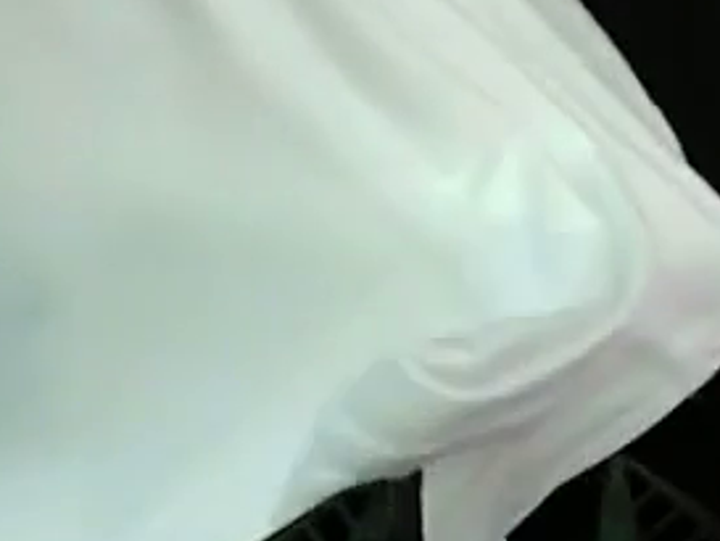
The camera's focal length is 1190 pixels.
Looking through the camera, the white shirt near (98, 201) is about 6.9 inches away.
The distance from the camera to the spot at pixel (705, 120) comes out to 7.0 inches.
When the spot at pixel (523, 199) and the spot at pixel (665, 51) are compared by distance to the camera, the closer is the spot at pixel (523, 199).
